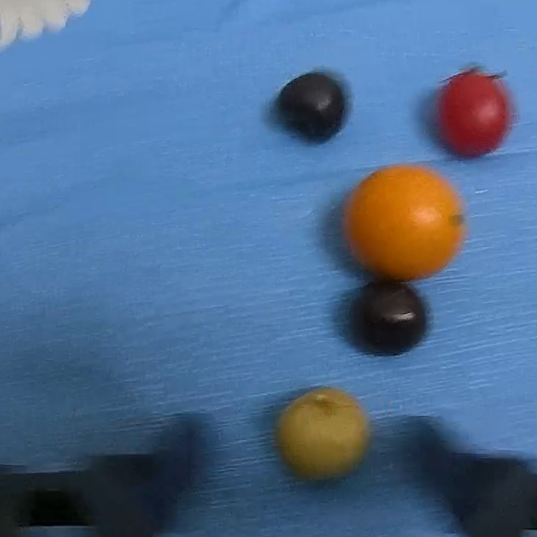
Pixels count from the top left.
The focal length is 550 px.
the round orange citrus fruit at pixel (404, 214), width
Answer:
about 0.037 m
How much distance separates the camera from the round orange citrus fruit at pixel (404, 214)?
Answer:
about 0.158 m
